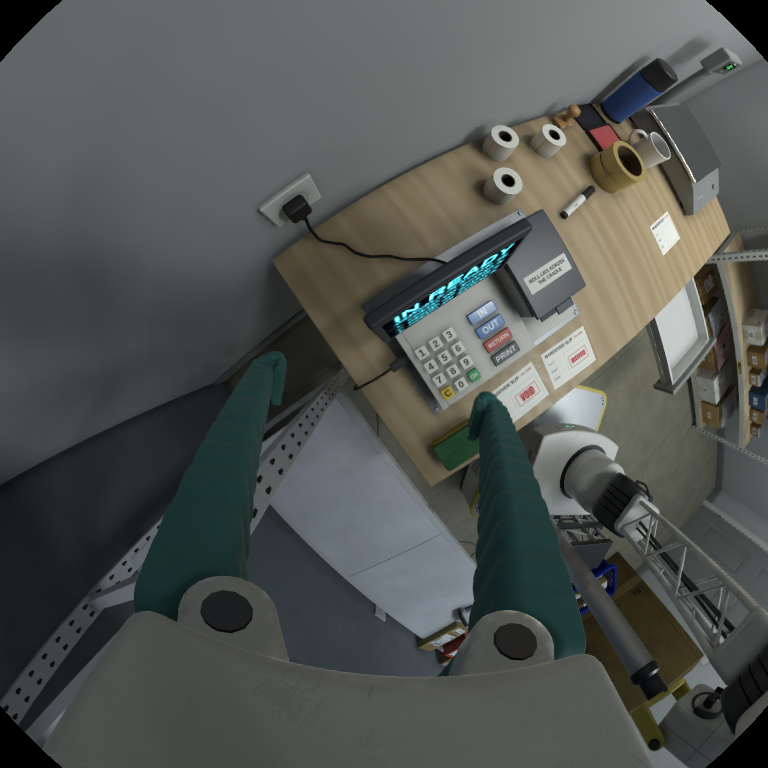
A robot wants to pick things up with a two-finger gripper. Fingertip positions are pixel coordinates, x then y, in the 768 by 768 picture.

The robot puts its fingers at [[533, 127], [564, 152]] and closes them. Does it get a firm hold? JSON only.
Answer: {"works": true}

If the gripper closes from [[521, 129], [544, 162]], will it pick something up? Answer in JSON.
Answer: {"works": false, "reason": "misses"}

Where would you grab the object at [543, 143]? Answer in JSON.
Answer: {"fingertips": [[533, 129], [561, 154]]}

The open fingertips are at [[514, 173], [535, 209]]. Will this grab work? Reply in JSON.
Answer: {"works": false, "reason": "slips"}

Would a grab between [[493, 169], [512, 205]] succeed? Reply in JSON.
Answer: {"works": true}

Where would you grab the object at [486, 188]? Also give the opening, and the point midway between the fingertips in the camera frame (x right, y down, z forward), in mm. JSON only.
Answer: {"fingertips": [[486, 174], [517, 201]], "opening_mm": 78, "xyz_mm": [222, -370, 454]}

